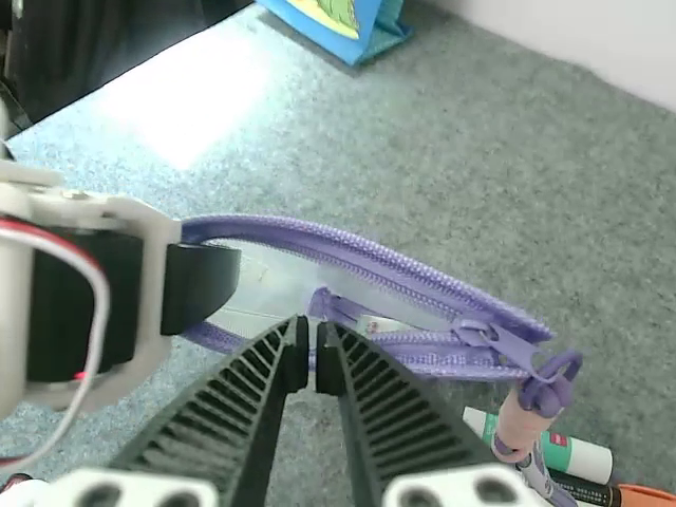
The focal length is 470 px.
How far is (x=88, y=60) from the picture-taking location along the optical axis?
0.615 m

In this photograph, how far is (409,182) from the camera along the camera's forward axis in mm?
403

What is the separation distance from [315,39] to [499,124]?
0.742 feet

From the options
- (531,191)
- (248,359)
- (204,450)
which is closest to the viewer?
(204,450)

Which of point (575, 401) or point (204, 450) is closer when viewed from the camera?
point (204, 450)

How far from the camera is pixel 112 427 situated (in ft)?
1.062

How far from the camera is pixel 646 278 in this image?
0.324 metres

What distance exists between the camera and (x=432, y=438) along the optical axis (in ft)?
0.287

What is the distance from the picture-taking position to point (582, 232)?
35.2 centimetres

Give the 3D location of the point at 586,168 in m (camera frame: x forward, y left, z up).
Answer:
(0.384, -0.191, 0.069)

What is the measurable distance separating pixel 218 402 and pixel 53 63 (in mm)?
696

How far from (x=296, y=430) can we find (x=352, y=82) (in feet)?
1.135

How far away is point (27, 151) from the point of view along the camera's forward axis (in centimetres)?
51.1

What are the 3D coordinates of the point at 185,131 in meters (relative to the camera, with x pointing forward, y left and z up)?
(0.488, 0.166, 0.125)

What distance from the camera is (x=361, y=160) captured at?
42.7cm

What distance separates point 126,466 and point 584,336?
30.0 centimetres

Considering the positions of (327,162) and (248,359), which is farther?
(327,162)
